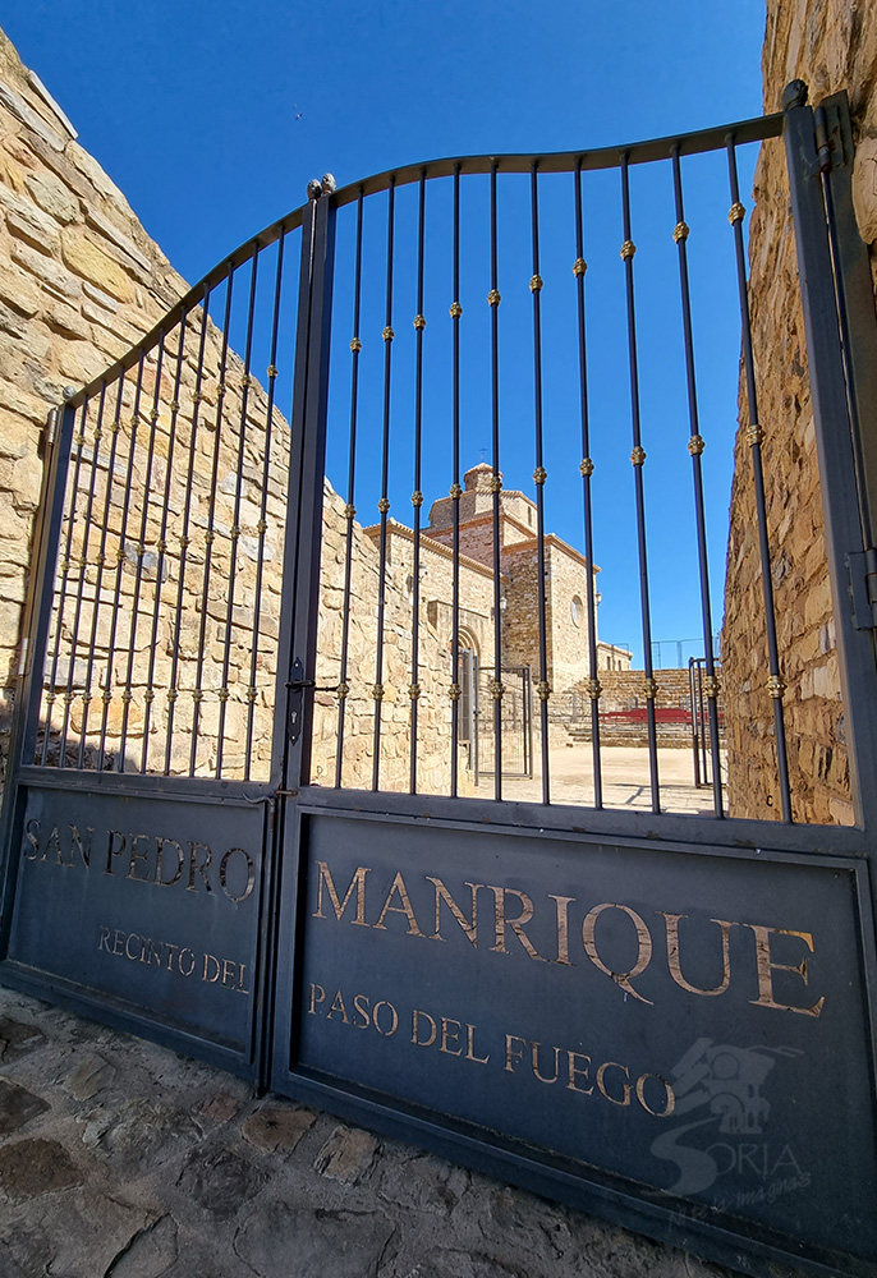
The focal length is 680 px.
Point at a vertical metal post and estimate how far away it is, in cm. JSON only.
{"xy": [307, 493], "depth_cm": 180.3}
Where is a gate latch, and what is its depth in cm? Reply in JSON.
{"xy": [295, 698], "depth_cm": 171.4}
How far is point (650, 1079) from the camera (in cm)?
125.2
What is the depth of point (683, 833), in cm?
127.5
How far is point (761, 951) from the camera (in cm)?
120.4
